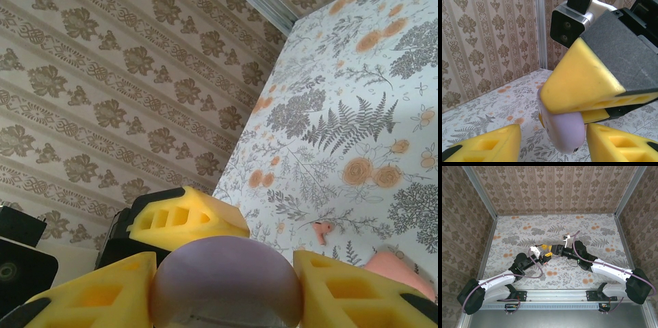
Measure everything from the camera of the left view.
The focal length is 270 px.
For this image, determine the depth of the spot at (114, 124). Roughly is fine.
0.62m.
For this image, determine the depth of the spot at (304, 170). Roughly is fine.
0.43m.
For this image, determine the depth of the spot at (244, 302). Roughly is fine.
0.07m.
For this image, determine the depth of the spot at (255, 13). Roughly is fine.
0.73m.
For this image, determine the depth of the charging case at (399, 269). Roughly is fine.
0.24m.
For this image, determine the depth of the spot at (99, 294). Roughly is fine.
0.07m.
